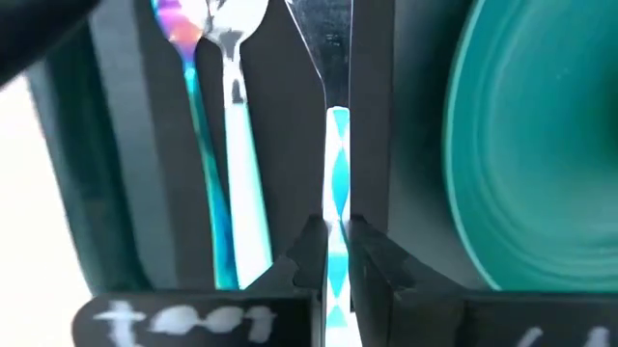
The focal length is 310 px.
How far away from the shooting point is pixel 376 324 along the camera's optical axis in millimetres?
69

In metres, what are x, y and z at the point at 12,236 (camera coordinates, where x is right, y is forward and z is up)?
(-0.187, 0.194, -0.038)

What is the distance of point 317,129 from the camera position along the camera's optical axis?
0.169m

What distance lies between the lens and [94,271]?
0.180m

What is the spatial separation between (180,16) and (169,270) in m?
0.148

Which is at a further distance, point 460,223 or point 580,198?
point 580,198

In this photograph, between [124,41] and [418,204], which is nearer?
[124,41]

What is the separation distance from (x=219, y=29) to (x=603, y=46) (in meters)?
0.197

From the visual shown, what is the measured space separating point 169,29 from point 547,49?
7.58 inches

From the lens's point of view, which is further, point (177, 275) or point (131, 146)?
point (177, 275)

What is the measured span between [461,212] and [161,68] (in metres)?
0.177

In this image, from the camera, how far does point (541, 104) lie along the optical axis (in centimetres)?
17.1

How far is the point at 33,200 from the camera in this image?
0.612 feet

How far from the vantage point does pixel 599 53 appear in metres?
0.164

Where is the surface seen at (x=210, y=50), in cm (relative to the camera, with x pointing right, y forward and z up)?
(-5.0, 15.4, 6.2)

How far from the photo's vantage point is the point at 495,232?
0.186 meters

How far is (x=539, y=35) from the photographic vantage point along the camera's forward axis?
0.523ft

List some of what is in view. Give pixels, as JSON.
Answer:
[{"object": "teal-handled metal knife", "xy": [335, 144]}]
